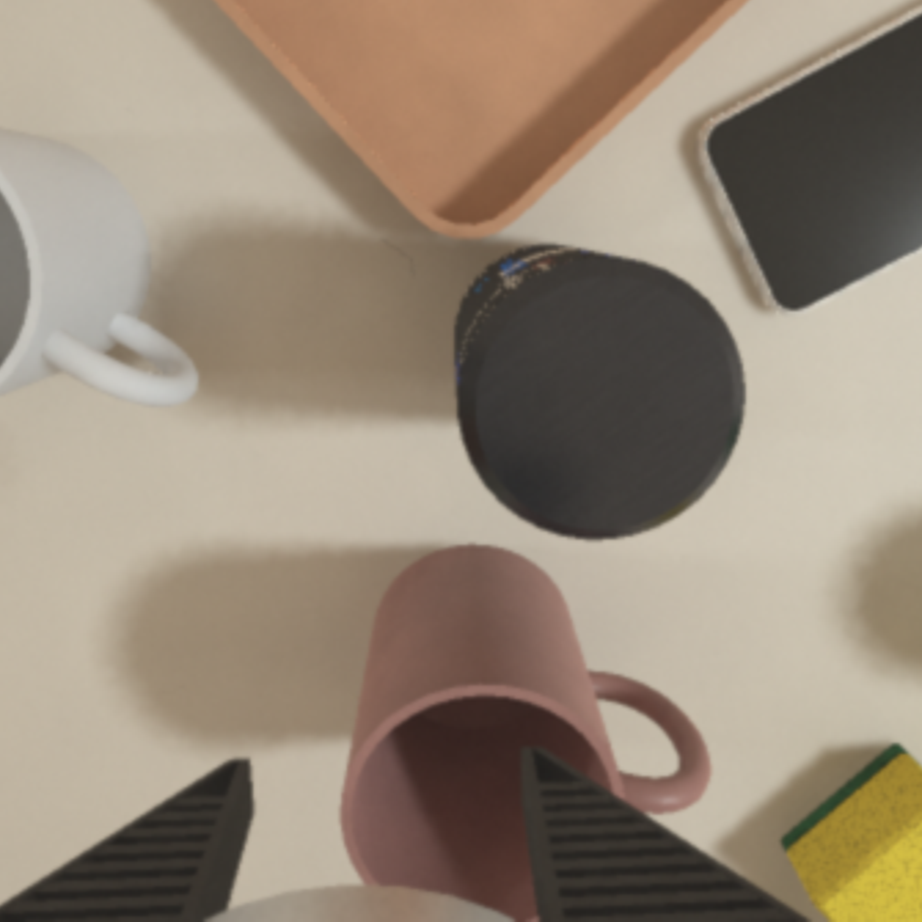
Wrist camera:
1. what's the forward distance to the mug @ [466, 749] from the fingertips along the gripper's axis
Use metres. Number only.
0.164
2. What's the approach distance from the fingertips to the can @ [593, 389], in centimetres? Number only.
6.2
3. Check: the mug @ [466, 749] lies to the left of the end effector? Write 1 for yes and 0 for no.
0
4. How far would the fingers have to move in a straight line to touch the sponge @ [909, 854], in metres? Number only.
0.270
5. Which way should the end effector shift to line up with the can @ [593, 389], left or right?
right
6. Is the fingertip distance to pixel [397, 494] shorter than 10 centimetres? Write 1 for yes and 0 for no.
0
